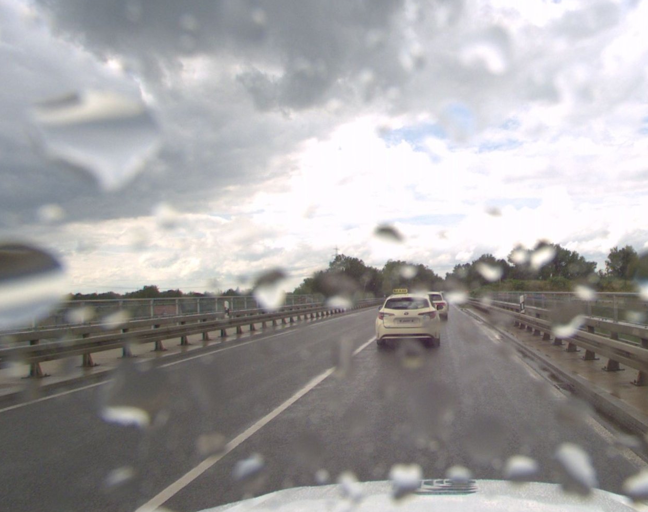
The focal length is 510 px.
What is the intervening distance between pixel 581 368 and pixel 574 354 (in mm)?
1691

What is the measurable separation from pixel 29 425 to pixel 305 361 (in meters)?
5.68

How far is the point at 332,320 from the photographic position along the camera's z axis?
92.2 ft

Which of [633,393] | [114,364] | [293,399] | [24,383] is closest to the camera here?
[633,393]

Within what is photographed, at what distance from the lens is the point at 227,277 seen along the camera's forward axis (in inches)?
698

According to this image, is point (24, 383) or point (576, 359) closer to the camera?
point (576, 359)

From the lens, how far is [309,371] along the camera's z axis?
998 cm

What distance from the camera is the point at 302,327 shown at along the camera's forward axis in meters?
22.5

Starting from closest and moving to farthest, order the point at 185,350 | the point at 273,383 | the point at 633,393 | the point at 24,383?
the point at 633,393 → the point at 273,383 → the point at 24,383 → the point at 185,350

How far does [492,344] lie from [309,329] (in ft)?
33.4

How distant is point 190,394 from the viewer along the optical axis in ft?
26.7

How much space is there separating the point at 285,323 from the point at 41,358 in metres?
14.9

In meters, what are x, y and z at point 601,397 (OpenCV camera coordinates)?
(3.71, 1.88, 6.14)

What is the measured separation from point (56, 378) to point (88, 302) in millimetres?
7227

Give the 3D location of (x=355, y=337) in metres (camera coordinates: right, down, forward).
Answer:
(1.17, 2.71, 17.07)

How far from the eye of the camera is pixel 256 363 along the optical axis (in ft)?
36.9

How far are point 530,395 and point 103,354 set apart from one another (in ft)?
35.7

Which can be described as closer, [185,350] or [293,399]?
[293,399]

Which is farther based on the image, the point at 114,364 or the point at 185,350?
the point at 185,350

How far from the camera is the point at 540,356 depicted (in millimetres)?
9937

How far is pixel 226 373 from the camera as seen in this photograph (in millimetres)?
10209

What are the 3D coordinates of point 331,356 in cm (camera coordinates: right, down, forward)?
(25, 236, 1206)

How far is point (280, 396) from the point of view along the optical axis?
778 centimetres
